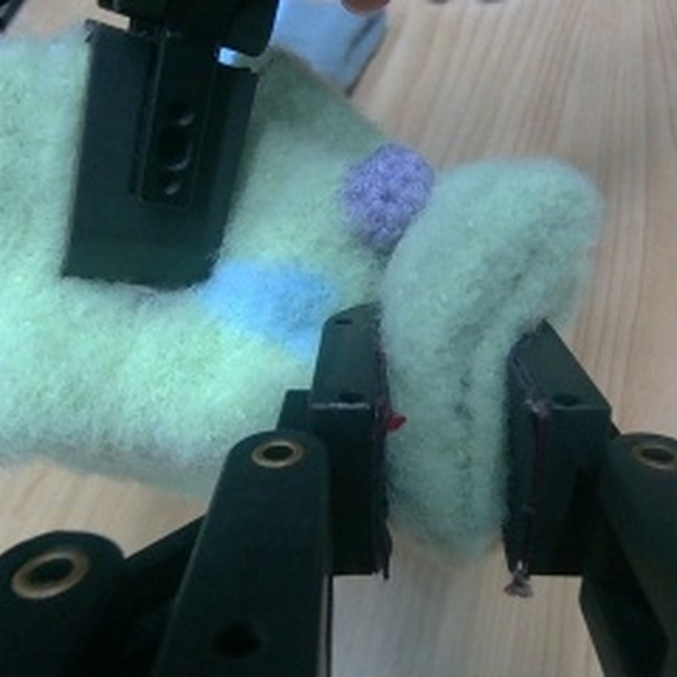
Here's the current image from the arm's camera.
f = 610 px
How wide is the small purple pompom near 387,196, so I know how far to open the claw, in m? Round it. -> The small purple pompom near 387,196 is roughly 0.01 m across.
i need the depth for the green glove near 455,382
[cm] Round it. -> The camera sees the green glove near 455,382 at a depth of 8 cm.
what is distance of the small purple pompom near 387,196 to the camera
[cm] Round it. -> The small purple pompom near 387,196 appears at a camera distance of 9 cm.
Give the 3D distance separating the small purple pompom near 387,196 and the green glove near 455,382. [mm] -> The direct distance between the small purple pompom near 387,196 and the green glove near 455,382 works out to 29 mm.
